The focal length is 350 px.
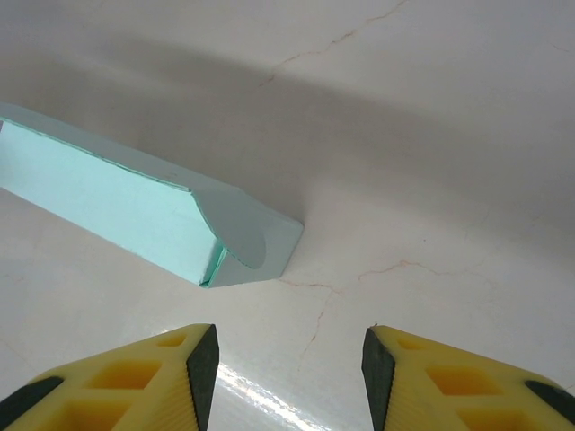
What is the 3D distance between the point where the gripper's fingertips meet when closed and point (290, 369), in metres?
0.155

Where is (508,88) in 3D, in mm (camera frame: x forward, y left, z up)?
(219, -139, 80)

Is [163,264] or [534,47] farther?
[534,47]

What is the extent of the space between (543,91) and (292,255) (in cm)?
18.6

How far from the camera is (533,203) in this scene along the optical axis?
0.207 metres

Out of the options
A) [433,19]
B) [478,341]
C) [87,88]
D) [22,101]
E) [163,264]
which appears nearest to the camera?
[163,264]

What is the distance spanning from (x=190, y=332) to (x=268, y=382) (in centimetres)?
17.4

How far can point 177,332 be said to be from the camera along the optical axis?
8.4 cm

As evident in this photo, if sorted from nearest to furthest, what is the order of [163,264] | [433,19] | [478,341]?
1. [163,264]
2. [478,341]
3. [433,19]

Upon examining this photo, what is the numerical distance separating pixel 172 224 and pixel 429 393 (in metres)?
0.116

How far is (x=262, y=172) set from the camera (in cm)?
25.6

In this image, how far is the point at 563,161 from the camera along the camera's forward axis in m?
0.206

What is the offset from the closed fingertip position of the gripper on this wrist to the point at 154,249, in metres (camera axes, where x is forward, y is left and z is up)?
(0.058, 0.058, 0.019)

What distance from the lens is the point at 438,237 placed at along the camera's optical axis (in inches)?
8.62

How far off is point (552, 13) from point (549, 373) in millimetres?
214

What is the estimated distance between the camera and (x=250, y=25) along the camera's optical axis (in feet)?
0.902

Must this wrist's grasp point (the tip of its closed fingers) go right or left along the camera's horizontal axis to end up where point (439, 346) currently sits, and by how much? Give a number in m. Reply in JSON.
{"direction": "right", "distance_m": 0.033}

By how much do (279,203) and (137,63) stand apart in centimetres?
18.1

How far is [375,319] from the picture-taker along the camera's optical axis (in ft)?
0.731

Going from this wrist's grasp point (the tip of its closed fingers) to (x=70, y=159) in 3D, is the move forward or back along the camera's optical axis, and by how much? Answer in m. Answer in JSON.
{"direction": "forward", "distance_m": 0.075}

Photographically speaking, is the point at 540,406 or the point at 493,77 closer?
the point at 540,406

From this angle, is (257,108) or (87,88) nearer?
(257,108)

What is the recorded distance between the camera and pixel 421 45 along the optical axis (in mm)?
237

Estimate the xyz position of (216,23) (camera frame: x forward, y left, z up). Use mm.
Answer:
(284, 56, 155)

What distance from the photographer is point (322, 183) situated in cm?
24.4

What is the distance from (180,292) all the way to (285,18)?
0.728 feet

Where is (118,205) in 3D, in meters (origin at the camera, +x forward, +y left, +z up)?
(0.159, 0.076, 0.005)
